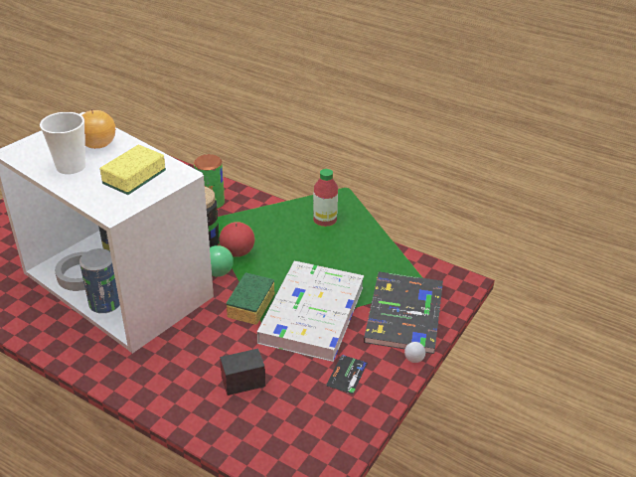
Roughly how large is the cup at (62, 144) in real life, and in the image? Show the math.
Physical span ≈ 11.2 cm
Opposite edges: (61, 112), (64, 173)
Span in pixels = √((64 − 61)² + (173 − 112)²) = 61 px
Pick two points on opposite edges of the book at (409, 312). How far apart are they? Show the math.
Physical span ≈ 13.9 cm
Opposite edges: (371, 307), (439, 317)
Span in pixels = √((439 − 371)² + (317 − 307)²) = 69 px
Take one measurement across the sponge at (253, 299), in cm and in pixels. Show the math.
Physical span ≈ 7.4 cm
Opposite edges: (234, 289), (266, 307)
Span in pixels = √((266 − 234)² + (307 − 289)²) = 37 px
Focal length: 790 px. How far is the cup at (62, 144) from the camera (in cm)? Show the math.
Depth = focal length × physical span ÷ span in pixels = 790 × 11.2 ÷ 61 = 145.0 cm
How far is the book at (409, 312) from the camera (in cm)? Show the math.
Depth = focal length × physical span ÷ span in pixels = 790 × 13.9 ÷ 69 = 159.1 cm
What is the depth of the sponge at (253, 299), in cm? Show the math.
Depth = focal length × physical span ÷ span in pixels = 790 × 7.4 ÷ 37 = 158.0 cm
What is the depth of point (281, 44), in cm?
430.7
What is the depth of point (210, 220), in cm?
172.4
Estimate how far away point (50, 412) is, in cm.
228.4
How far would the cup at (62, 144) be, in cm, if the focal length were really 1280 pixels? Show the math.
Depth = focal length × physical span ÷ span in pixels = 1280 × 11.2 ÷ 61 = 235.0 cm
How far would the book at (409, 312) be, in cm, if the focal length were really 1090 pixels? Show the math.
Depth = focal length × physical span ÷ span in pixels = 1090 × 13.9 ÷ 69 = 219.6 cm
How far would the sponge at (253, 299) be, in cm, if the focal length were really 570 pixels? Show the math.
Depth = focal length × physical span ÷ span in pixels = 570 × 7.4 ÷ 37 = 114.0 cm
